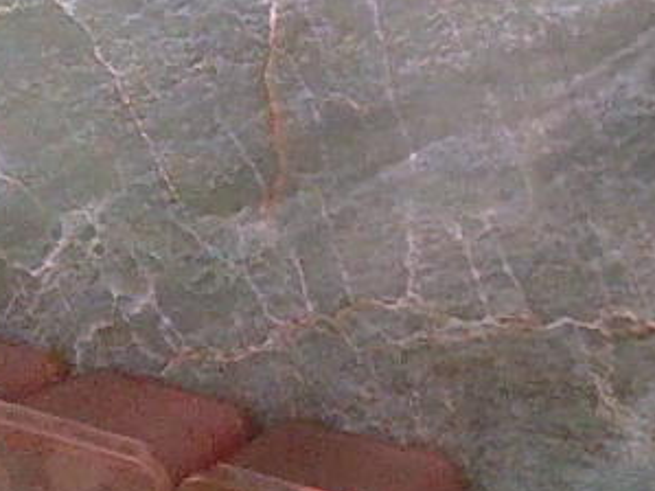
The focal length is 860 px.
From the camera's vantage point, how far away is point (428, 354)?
4.15 inches

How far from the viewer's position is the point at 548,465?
101mm

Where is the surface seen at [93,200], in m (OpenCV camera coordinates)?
(-0.031, -0.006, 0.122)

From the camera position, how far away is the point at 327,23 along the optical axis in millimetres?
104

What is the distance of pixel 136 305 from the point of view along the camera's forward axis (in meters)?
0.12

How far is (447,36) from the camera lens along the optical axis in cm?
9.8

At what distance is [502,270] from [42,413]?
0.06 meters

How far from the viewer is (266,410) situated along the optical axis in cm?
11.6

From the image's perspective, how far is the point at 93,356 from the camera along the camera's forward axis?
0.13m

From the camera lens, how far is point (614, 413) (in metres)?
0.10

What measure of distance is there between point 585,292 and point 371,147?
31mm

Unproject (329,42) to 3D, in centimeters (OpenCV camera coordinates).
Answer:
(0.1, -2.4, 10.4)

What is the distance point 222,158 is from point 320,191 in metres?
0.01

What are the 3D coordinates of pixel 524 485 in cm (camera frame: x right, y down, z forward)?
(2.4, 3.0, 10.3)

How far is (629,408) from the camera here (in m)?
0.10

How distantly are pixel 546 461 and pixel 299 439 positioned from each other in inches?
1.18

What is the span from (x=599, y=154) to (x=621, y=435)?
0.03m

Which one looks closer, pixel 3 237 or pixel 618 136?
pixel 618 136

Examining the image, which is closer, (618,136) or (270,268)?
(618,136)
